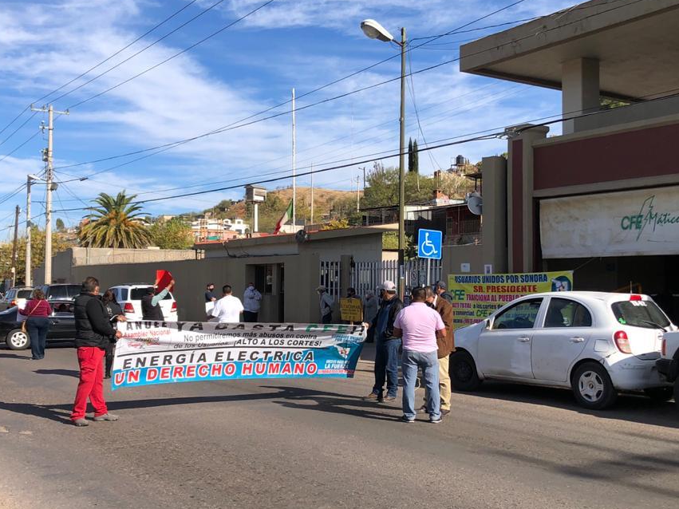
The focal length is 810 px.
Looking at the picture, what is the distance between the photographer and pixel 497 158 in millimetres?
19734

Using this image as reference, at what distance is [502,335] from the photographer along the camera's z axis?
12.4 metres

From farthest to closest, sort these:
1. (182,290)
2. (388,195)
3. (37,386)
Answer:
(388,195), (182,290), (37,386)

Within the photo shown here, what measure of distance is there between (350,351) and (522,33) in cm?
1115

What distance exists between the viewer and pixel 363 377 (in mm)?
15159

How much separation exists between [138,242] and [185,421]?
4721cm

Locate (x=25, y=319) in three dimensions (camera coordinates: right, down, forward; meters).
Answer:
(-7.32, 1.51, 18.93)

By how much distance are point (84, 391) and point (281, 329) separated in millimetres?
2883

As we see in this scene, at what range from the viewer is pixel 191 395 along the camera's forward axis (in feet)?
41.0

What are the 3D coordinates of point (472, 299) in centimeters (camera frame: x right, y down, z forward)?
(300, 101, 1815)

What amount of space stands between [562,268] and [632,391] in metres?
8.56

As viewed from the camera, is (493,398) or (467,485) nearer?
(467,485)

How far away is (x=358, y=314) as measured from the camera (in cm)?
2286

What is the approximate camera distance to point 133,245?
2174 inches

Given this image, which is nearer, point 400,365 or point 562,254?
point 400,365

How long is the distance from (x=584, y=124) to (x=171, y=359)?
41.5ft

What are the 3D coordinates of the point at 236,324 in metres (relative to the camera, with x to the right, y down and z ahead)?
(-1.44, 0.98, 11.38)

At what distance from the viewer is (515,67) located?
21097mm

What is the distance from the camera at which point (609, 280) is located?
20031 millimetres

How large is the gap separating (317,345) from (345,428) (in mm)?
2250

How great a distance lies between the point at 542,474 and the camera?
7311mm

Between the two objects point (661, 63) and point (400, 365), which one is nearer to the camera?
point (400, 365)

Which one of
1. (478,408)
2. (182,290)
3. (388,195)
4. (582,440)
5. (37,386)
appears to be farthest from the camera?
(388,195)
